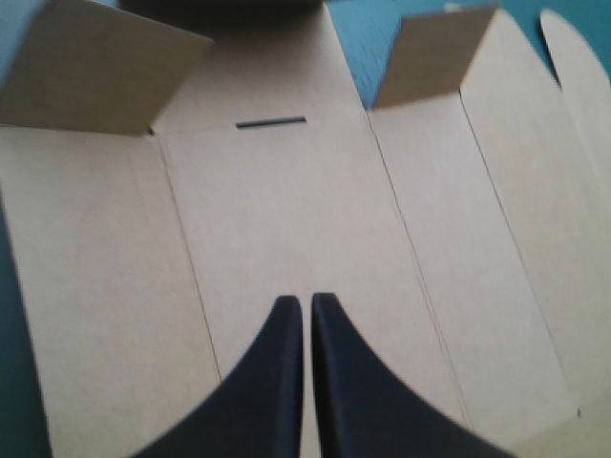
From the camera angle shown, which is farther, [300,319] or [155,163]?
[155,163]

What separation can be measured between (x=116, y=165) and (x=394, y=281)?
22.7 centimetres

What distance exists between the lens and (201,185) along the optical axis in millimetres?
338

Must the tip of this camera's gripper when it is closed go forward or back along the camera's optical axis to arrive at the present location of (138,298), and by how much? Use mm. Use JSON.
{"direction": "forward", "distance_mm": 178}

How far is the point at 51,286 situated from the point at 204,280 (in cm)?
9.1

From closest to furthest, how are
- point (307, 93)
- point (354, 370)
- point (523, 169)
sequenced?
point (354, 370) → point (307, 93) → point (523, 169)

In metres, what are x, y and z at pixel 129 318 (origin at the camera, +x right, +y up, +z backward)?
(-0.106, -0.069, -0.292)

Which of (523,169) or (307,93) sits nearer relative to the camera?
(307,93)

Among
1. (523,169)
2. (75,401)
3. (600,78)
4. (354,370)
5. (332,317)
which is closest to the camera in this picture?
(354,370)

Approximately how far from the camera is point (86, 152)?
0.312 metres

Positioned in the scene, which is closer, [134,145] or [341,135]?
[134,145]

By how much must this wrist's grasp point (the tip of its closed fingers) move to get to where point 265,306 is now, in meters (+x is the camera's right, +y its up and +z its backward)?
(-0.027, -0.040, -0.211)

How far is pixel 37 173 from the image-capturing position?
0.971 feet

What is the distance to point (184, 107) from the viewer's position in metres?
0.350

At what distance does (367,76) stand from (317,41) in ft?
0.182

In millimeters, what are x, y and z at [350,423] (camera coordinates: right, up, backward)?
(7, -30, -65)

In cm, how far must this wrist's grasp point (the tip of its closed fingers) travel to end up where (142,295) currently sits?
20.8

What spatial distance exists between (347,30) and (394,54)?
0.249 ft

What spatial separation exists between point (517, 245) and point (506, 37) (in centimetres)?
24.8

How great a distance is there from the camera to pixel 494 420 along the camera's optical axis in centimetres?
38.1

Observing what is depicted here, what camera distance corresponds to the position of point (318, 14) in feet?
1.421

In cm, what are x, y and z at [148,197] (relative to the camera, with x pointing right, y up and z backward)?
(-10.4, 0.6, -32.0)

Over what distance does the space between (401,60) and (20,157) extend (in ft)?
0.960

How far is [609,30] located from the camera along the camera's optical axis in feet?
2.125

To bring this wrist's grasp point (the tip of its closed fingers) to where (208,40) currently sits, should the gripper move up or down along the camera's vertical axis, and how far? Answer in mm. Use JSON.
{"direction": "up", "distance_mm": 133}

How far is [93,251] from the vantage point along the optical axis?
0.970 ft

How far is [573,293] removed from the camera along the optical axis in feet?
1.515
